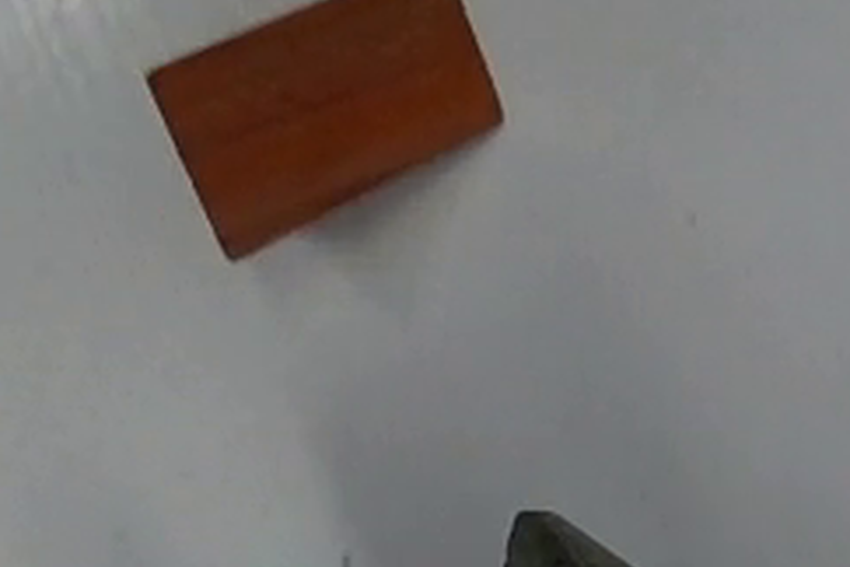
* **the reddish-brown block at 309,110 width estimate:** 1.1 inches.
